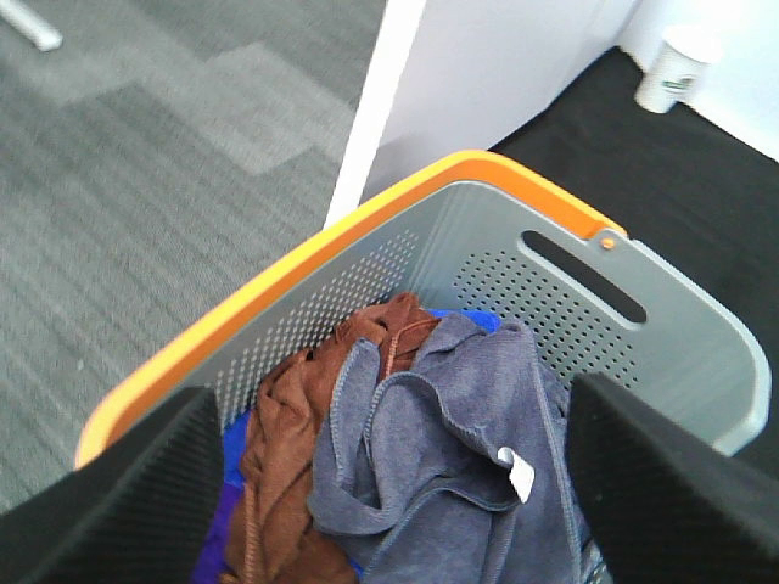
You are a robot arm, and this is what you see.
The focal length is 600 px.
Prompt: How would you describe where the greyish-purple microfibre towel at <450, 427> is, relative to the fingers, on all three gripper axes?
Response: Right 0.043 m / down 0.157 m / forward 0.215 m.

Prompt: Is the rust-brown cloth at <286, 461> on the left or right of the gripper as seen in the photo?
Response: Left.

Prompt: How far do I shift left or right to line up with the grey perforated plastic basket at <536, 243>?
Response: Right 0.132 m.

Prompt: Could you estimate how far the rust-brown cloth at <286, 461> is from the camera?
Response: 0.386 m.

